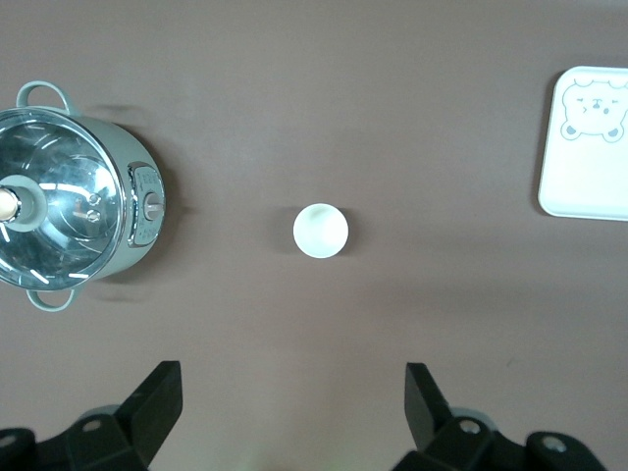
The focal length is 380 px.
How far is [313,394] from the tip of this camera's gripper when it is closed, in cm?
53.7

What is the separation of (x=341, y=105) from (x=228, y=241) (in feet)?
0.931

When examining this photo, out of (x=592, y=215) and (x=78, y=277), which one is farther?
(x=592, y=215)

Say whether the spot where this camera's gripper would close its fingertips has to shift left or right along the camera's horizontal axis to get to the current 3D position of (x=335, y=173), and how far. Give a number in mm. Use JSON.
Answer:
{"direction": "right", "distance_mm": 39}

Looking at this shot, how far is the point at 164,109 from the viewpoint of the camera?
0.602 meters

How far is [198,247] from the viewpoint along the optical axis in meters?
0.632

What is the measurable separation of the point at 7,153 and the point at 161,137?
200 millimetres

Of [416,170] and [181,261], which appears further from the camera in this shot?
[181,261]

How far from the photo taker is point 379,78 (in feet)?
1.902

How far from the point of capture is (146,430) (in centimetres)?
12.2

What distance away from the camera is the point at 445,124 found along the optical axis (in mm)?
585

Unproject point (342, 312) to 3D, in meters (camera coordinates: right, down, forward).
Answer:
(0.043, 0.121, 0.636)

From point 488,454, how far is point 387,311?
545 millimetres

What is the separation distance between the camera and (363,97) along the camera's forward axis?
585 mm

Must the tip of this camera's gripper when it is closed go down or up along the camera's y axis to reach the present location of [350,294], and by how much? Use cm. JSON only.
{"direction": "down", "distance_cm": 2.9}

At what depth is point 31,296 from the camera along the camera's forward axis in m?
0.535

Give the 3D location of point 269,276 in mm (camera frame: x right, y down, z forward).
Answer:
(-79, 61, 633)

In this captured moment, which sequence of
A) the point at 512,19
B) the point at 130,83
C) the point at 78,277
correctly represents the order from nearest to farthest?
1. the point at 78,277
2. the point at 512,19
3. the point at 130,83

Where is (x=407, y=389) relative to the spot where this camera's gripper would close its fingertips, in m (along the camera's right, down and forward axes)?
(0.046, -0.003, -0.014)

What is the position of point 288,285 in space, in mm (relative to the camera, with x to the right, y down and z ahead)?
(-47, 75, 634)

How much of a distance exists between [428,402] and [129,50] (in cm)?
67.3

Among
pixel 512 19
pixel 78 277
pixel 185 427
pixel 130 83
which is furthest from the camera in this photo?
pixel 185 427

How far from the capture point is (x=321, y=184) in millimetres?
607

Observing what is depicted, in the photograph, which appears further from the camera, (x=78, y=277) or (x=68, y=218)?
(x=68, y=218)

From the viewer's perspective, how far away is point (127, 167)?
509 mm

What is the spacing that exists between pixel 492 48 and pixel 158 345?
723 millimetres

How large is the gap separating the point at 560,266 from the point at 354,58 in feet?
1.523
